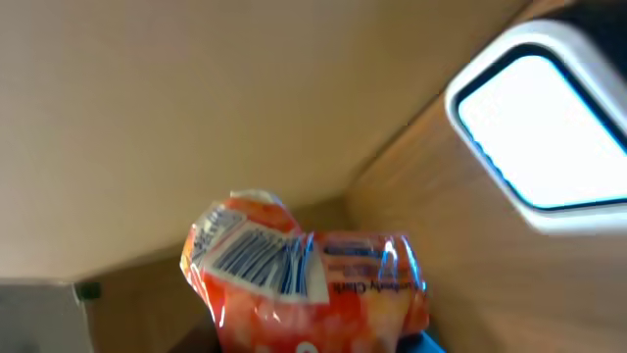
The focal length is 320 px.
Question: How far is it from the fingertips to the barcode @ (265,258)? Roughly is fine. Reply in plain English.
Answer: roughly 3 cm

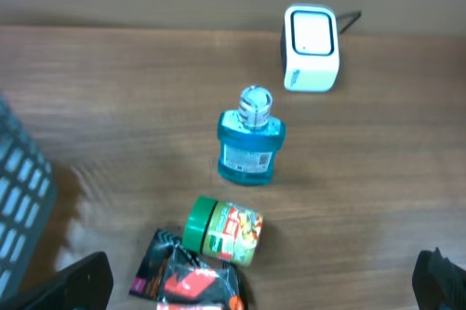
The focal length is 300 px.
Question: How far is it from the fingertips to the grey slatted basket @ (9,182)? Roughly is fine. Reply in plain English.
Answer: roughly 31 cm

